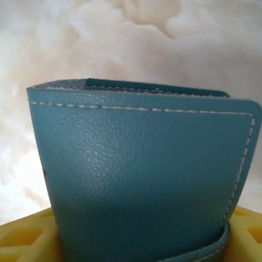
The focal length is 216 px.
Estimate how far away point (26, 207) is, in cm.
16.2
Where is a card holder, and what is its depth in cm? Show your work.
Position in the image: (148, 169)
Edge pixels: (43, 170), (248, 170)
Apparent size = 248 - 43 = 205 px
Physical size ≈ 5.6 cm
Depth = focal length · physical size / apparent size = 216 · 5.6 / 205 = 5.9 cm
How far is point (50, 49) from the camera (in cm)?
15.0
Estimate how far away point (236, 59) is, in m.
0.146
